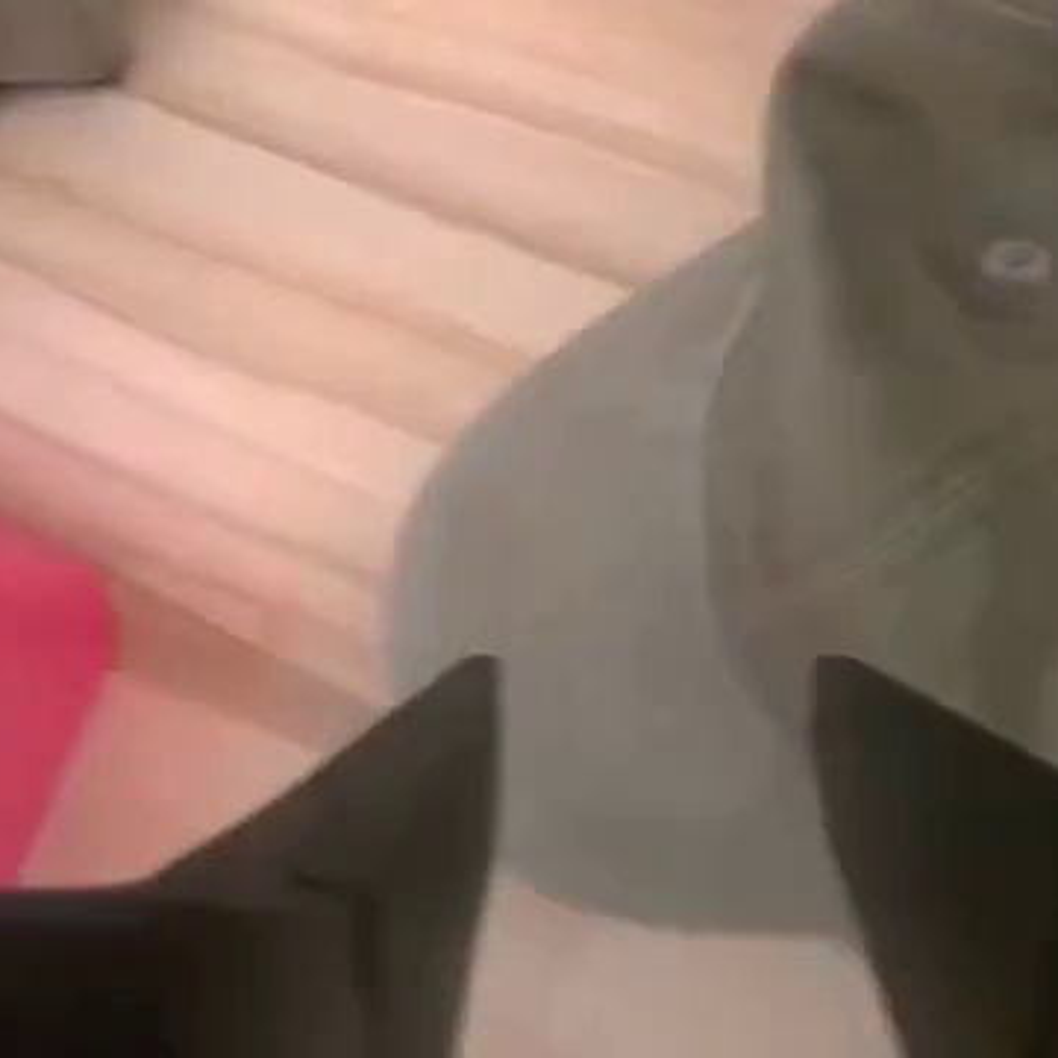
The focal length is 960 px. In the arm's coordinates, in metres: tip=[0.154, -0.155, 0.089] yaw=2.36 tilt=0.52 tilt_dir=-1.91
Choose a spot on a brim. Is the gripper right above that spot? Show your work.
Brim: pixel (551, 618)
Spot straight below the gripper: (729, 672)
Offset right in the image: about -0.040 m
Offset up in the image: about 0.011 m
Image right, in the arm's axes = (cos(yaw), sin(yaw)) = (cos(2.36), sin(2.36)) = (-0.710, 0.704)
Image up, in the arm's axes = (-sin(yaw), cos(yaw)) = (-0.704, -0.710)
Move = offset right * image right + offset up * image up = -0.040 * (-0.710, 0.704) + 0.011 * (-0.704, -0.710) = (0.021, -0.036) m
Target = tip + move = (0.154, -0.155) + (0.021, -0.036) = (0.175, -0.191) m
Length of the move = sqrt(0.021^2 + (-0.036)^2) = 0.042 m
Lined up (within 0.02 m)? 0.042 >= 0.02, so no
